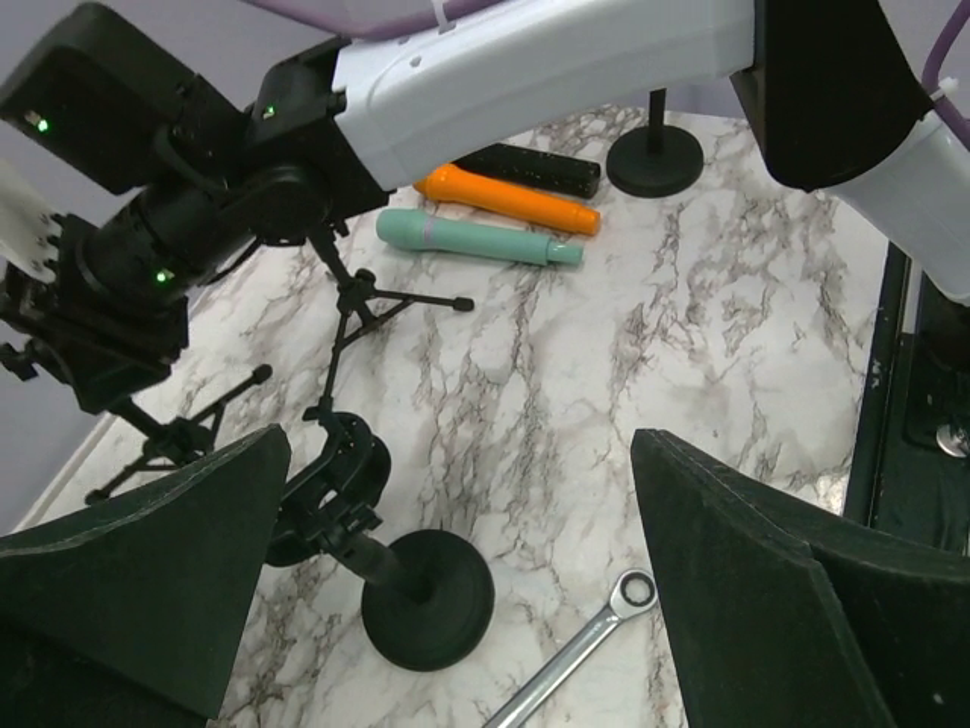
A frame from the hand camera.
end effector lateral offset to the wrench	right: 11 centimeters
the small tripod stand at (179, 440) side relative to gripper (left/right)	left
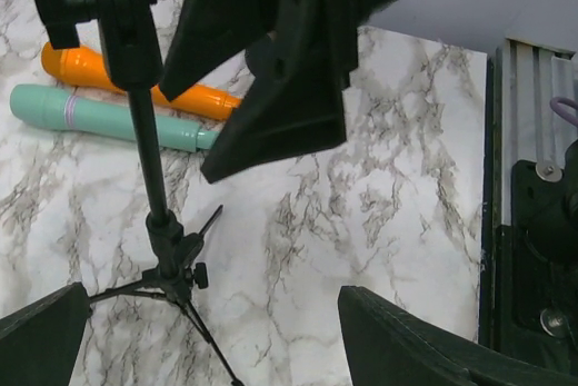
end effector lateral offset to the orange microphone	left: 16 centimeters
